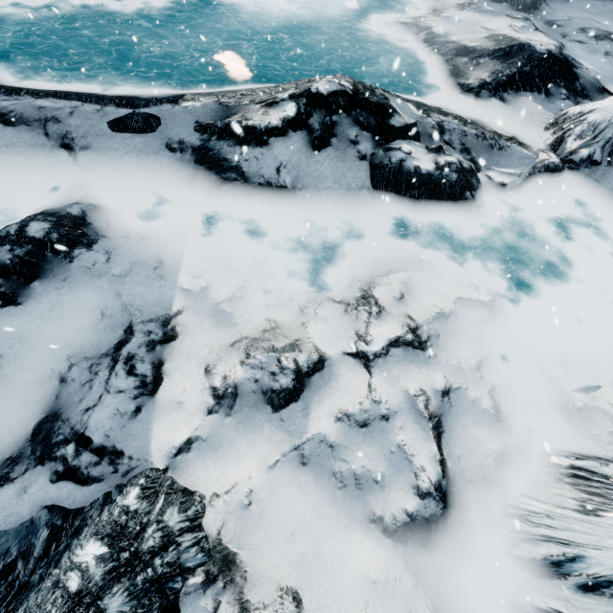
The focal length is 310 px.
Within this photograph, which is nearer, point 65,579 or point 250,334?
point 65,579

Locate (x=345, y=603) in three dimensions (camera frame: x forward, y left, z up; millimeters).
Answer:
(2555, -323, -2479)

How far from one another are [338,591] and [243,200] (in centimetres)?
508

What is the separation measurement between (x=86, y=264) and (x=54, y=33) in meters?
8.49

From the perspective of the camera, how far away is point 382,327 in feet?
12.3

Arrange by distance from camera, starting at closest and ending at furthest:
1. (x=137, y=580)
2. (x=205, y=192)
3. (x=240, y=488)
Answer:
(x=137, y=580) < (x=240, y=488) < (x=205, y=192)

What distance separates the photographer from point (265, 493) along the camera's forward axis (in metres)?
2.88

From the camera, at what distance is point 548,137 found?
709cm

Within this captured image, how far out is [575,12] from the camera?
1309 centimetres

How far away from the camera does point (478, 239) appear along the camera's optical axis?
18.0 ft

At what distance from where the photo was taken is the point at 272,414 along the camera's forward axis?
3.19m

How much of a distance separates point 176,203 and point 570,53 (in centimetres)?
1390

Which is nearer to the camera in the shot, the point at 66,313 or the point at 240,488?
the point at 240,488

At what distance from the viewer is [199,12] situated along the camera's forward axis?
958 centimetres

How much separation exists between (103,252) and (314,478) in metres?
3.82

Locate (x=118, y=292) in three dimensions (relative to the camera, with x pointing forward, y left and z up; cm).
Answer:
(381, 234, 17)

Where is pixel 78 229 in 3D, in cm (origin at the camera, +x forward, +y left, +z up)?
(415, 309, 104)

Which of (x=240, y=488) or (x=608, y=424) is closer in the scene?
(x=240, y=488)

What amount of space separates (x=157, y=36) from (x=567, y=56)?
1159cm

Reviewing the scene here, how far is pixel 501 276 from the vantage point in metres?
5.05

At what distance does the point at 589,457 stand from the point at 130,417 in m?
4.81

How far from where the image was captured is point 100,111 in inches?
218

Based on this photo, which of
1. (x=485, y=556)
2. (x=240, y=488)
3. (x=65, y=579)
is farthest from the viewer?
(x=485, y=556)
